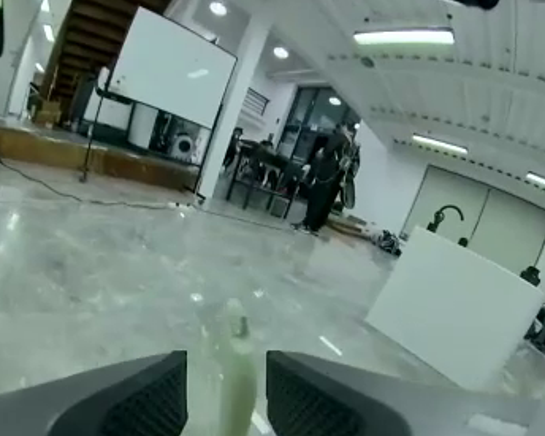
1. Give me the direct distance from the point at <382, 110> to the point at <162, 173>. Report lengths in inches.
191.6 inches
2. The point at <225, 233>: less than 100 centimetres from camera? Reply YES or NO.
NO
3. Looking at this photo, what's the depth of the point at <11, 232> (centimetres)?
62.2 centimetres
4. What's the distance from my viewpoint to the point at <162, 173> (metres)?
2.642 metres
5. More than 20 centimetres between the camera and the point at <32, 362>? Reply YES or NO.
YES
